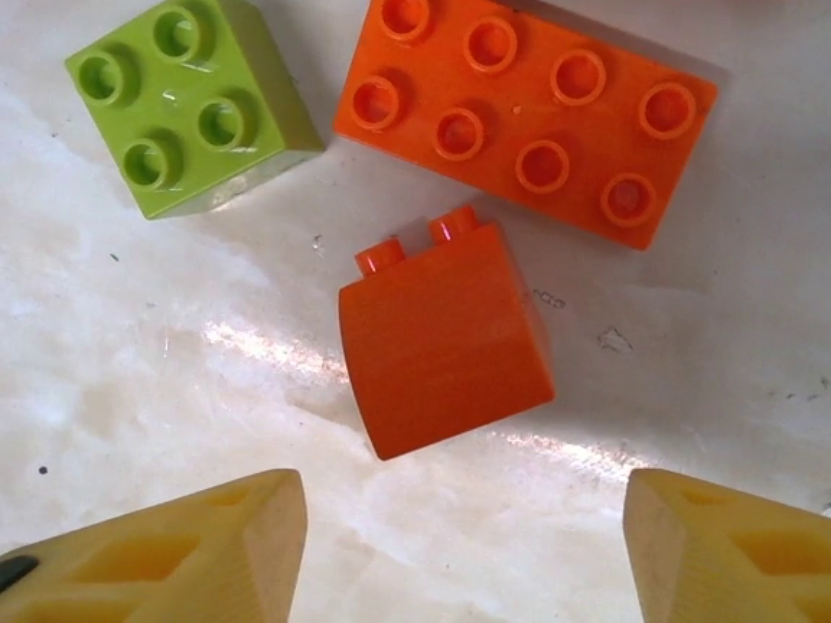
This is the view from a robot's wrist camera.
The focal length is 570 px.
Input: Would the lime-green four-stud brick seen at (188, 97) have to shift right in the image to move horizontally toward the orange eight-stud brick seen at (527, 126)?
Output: yes
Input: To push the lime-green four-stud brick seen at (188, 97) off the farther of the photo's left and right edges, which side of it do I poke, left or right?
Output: left
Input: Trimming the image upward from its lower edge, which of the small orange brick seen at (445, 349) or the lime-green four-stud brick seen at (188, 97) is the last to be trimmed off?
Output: the lime-green four-stud brick
